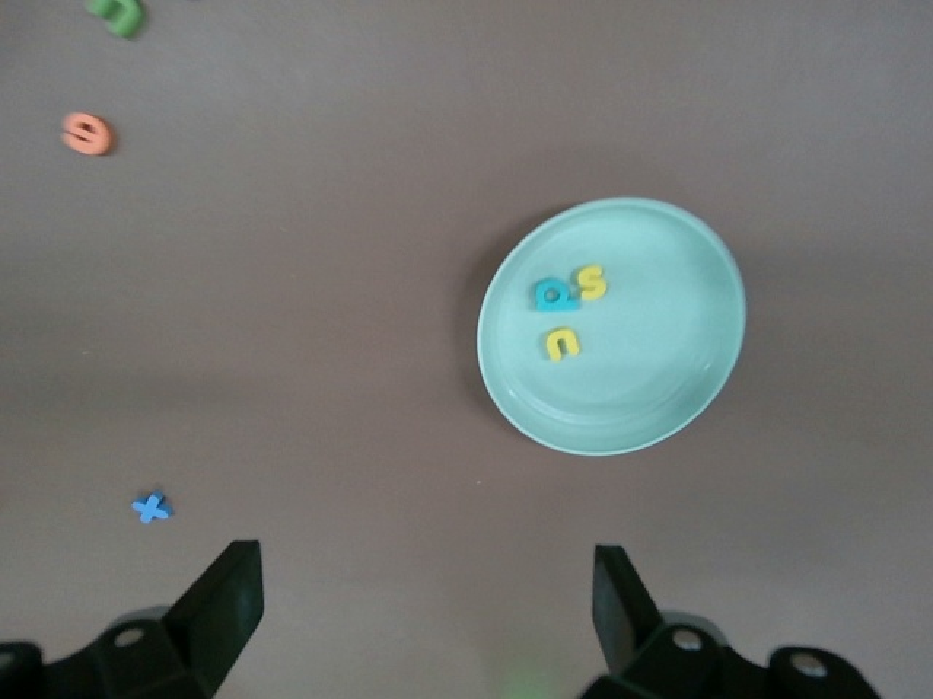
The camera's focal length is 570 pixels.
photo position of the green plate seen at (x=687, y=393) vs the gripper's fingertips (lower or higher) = higher
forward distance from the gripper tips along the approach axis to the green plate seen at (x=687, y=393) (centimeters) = 28
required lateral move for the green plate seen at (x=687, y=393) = right
